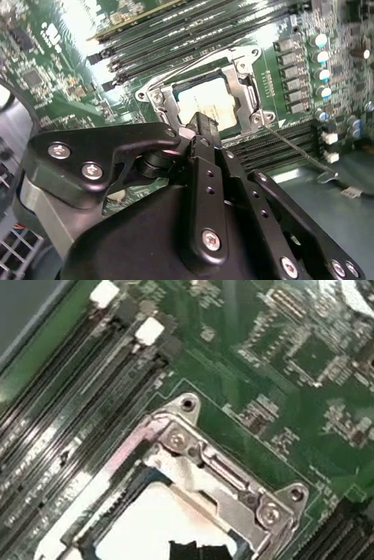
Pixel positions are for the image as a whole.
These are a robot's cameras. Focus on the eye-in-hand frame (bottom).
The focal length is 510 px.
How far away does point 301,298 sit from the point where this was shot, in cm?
20 centimetres
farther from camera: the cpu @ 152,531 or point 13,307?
the cpu @ 152,531
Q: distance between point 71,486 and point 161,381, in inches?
2 inches
